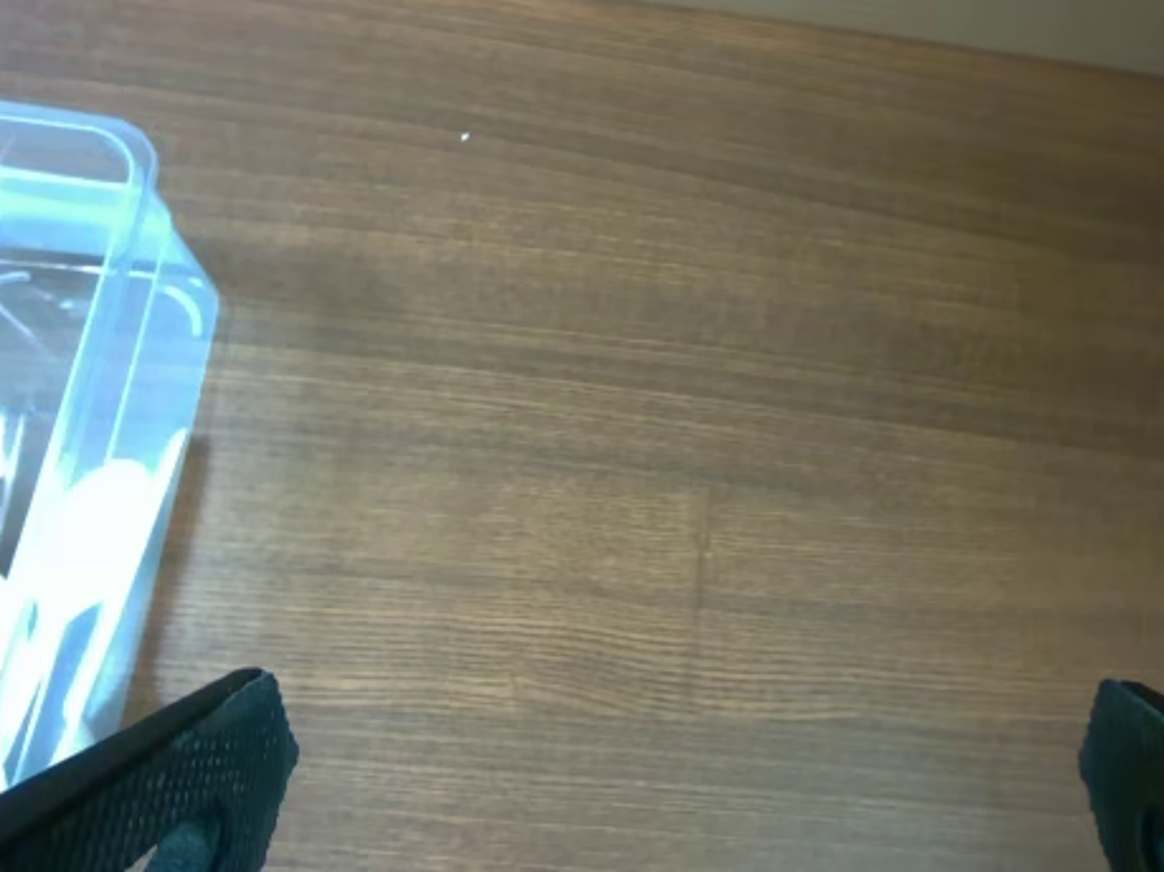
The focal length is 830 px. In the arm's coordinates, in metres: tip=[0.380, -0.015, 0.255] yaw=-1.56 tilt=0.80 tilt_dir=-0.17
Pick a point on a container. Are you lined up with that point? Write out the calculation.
Container: pixel (46, 290)
Going straight down, the gripper lands at: (568, 719)
Error right in the image ~ -0.241 m
Error up in the image ~ 0.178 m
Image right, in the arm's axes = (cos(yaw), sin(yaw)) = (cos(-1.56), sin(-1.56)) = (0.011, -1.000)
Image up, in the arm's axes = (-sin(yaw), cos(yaw)) = (1.000, 0.011)
Move = error right * image right + error up * image up = -0.241 * (0.011, -1.000) + 0.178 * (1.000, 0.011) = (0.175, 0.243) m
Target = tip + move = (0.380, -0.015) + (0.175, 0.243) = (0.555, 0.228) m
Distance to move = sqrt(0.175**2 + 0.243**2) = 0.299 m
Lined up (within 0.02 m)? 0.299 >= 0.02, so no
